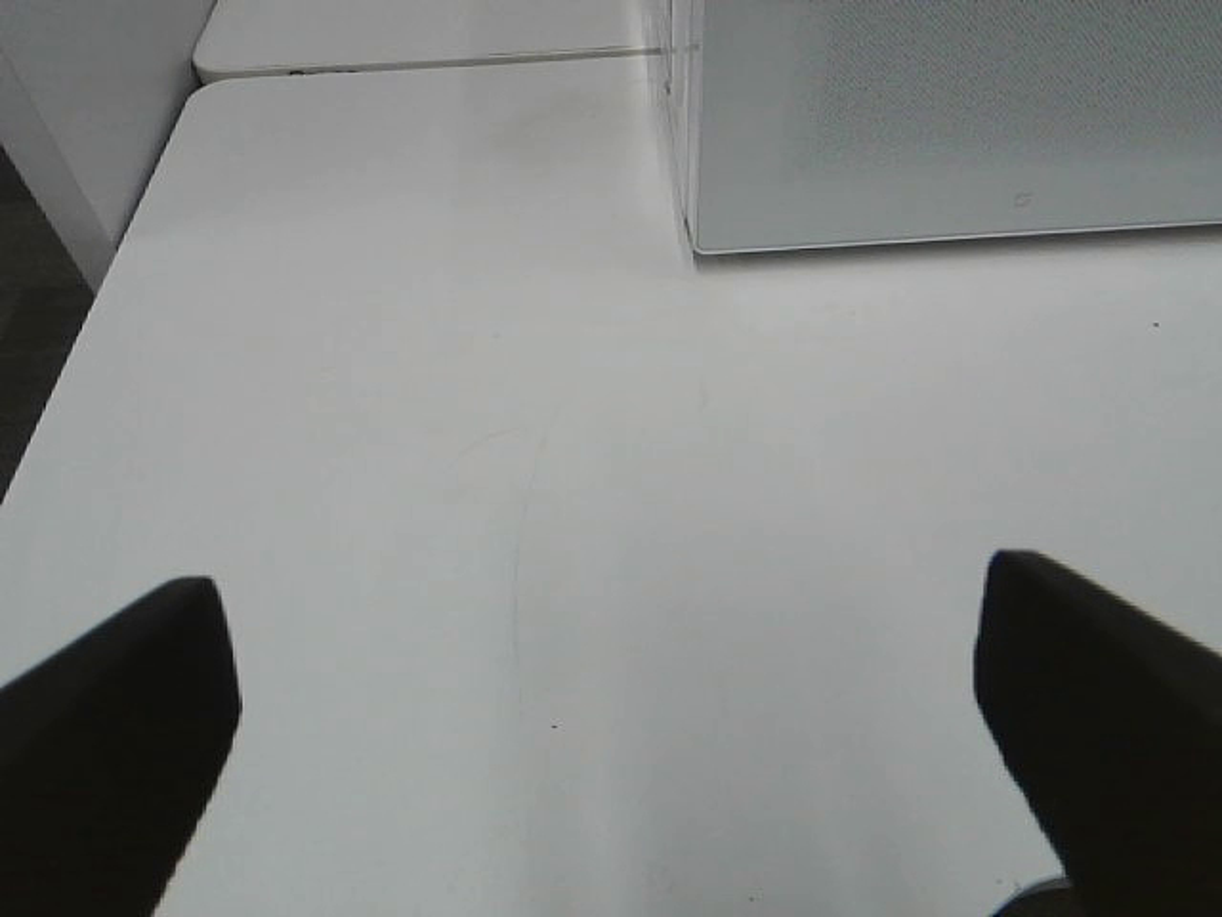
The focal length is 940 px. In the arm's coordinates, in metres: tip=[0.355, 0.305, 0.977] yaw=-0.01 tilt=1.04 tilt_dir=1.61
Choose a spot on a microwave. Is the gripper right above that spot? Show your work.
Microwave: at (837, 123)
Spot straight below the gripper: below the picture
Offset right in the picture ≈ 0.103 m
Offset up in the picture ≈ 0.351 m
Picture right, in the arm's axes = (cos(yaw), sin(yaw)) = (cos(-0.01), sin(-0.01)) = (1.000, -0.010)
Picture up, in the arm's axes = (-sin(yaw), cos(yaw)) = (0.010, 1.000)
Move = offset right × picture right + offset up × picture up = 0.103 × (1.000, -0.010) + 0.351 × (0.010, 1.000) = (0.107, 0.350) m
Goal = tip + move = (0.355, 0.305) + (0.107, 0.350) = (0.462, 0.655) m
Distance to move = √(0.107² + 0.350²) = 0.366 m
Lined up (within 0.02 m)? 0.366 ≥ 0.02, so no
